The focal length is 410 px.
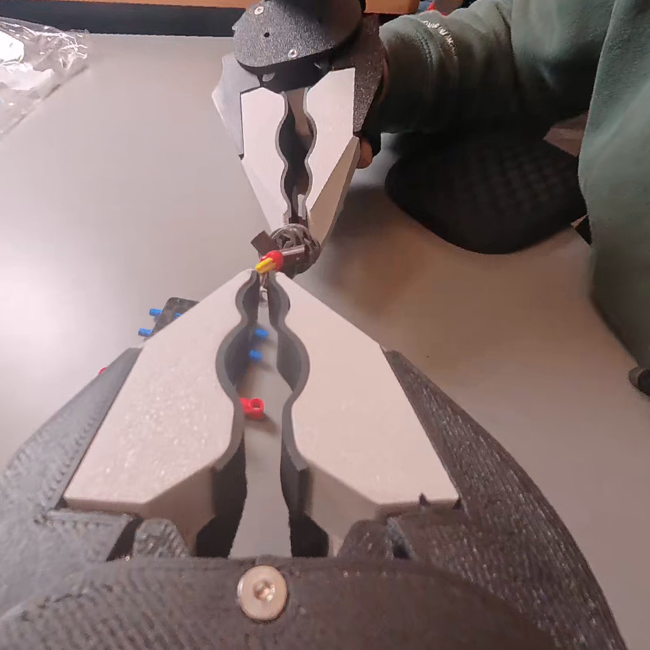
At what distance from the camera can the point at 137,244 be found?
0.274 metres

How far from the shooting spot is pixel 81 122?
14.36 inches

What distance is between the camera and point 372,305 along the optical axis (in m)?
0.273

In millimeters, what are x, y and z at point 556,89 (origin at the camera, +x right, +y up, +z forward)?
(188, 197, 367)

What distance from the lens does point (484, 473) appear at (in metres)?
0.074

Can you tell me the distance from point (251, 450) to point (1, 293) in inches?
7.29

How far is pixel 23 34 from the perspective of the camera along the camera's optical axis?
0.420 metres

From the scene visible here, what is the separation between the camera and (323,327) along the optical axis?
0.105 metres

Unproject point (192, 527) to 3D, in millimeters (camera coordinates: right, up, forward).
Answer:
(-23, -35, 70)

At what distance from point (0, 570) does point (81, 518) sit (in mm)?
11

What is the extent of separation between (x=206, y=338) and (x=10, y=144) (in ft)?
1.247

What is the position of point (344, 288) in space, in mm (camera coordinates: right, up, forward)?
(11, 25, 278)

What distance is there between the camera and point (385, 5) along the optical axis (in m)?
0.565

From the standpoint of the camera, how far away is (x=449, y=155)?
37.0cm

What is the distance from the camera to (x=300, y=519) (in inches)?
7.21

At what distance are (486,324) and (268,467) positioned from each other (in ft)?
0.547
